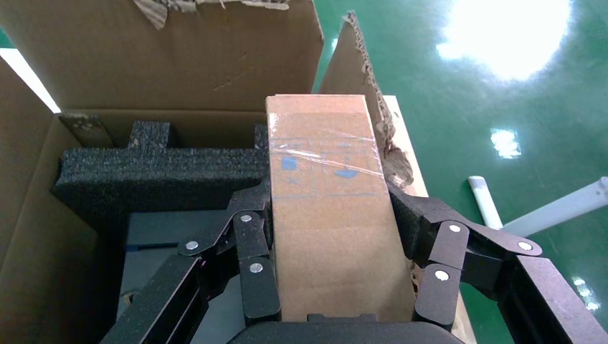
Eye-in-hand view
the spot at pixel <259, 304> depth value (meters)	0.078
